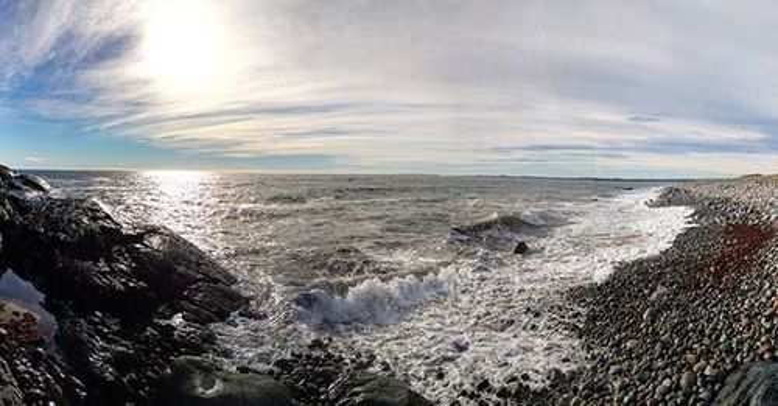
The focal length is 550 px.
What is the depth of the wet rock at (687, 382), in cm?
791.4
